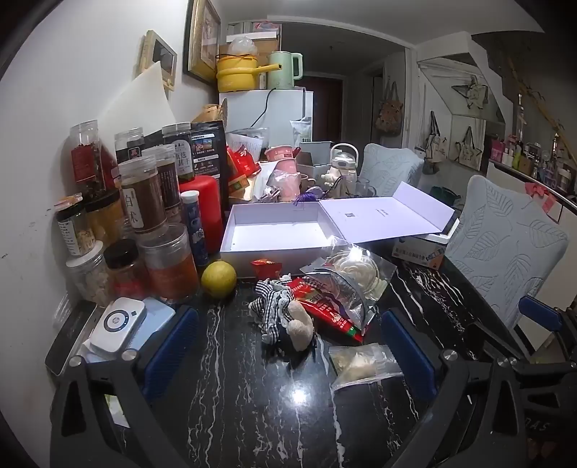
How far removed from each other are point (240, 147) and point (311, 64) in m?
3.219

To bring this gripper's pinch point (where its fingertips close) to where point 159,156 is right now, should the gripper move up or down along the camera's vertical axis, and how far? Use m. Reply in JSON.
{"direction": "up", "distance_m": 0.169}

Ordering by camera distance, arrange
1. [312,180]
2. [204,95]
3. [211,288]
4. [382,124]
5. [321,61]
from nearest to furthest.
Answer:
[211,288] < [312,180] < [204,95] < [382,124] < [321,61]

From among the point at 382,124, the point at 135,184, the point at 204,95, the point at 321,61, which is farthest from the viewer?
the point at 321,61

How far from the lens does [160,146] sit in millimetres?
284

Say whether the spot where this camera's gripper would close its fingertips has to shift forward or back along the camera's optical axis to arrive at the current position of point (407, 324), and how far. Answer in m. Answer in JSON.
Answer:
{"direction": "back", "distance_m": 0.041}

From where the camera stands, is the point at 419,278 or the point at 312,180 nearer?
the point at 419,278

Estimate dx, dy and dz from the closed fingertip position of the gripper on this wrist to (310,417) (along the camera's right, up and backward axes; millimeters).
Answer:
(25, -151, -51)

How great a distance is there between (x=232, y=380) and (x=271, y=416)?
2.53 inches

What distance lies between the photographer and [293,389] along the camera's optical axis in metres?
0.213

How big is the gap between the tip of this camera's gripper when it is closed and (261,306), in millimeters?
169

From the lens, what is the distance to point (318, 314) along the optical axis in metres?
0.283

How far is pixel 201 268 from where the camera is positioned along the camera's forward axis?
407 millimetres

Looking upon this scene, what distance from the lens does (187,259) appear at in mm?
313

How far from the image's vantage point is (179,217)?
0.353 meters

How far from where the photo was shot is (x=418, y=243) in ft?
1.326

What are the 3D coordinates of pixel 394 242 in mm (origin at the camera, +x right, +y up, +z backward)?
(230, 1, -435)

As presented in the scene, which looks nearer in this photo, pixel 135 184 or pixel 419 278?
pixel 135 184

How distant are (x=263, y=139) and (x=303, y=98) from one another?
54.7cm

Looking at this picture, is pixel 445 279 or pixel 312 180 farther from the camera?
pixel 312 180

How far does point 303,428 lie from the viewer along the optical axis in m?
0.169

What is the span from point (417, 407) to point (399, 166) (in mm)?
856

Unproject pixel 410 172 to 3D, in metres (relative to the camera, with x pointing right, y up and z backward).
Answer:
(0.425, 0.244, -0.648)

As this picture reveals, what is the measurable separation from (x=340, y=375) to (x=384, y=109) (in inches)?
103.58

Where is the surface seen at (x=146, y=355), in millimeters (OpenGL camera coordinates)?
(-54, -43, -64)

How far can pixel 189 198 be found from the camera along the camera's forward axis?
34.5 cm

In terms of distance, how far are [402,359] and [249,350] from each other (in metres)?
0.223
